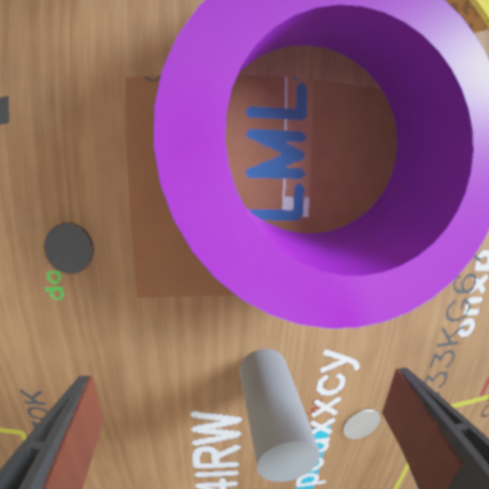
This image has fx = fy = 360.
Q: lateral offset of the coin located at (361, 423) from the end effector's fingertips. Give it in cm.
Approximately 8 centimeters to the right.
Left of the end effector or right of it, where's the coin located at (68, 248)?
It's left for the coin located at (68, 248).
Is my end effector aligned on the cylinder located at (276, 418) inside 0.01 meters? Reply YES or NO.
NO
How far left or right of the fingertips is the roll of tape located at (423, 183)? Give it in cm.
For the roll of tape located at (423, 183): 7 centimeters to the right.
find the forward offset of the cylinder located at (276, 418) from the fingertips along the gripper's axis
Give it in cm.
2 centimeters along the approach axis.
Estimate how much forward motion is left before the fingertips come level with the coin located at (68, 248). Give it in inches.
2 inches in the pointing direction.
